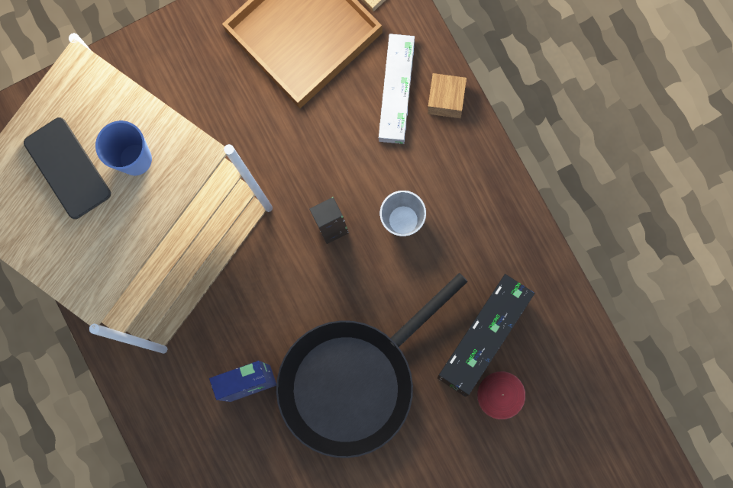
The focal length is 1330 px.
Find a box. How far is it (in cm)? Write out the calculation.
Position in the image: (485, 335)
Opposite edges: (451, 388), (519, 283)
Apparent size = sqrt((519 - 451)^2 + (388 - 283)^2) = 125 px
Real size ≈ 20.8 cm
Depth = focal length * real size / apparent size = 1330 * 20.8 / 125 = 221.3 cm
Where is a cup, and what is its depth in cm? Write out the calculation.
Position in the image: (402, 213)
Opposite edges: (380, 213), (425, 213)
Apparent size = 425 - 380 = 45 px
Real size ≈ 8.0 cm
Depth = focal length * real size / apparent size = 1330 * 8.0 / 45 = 236.4 cm
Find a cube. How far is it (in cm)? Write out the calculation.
Position in the image: (447, 95)
Opposite edges: (444, 115), (449, 76)
Apparent size = sqrt((449 - 444)^2 + (115 - 76)^2) = 39 px
Real size ≈ 7.1 cm
Depth = focal length * real size / apparent size = 1330 * 7.1 / 39 = 242.1 cm
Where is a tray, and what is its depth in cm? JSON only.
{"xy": [302, 40], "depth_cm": 246.0}
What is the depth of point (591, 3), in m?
3.235
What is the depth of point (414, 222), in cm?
240.6
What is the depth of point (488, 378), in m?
2.310
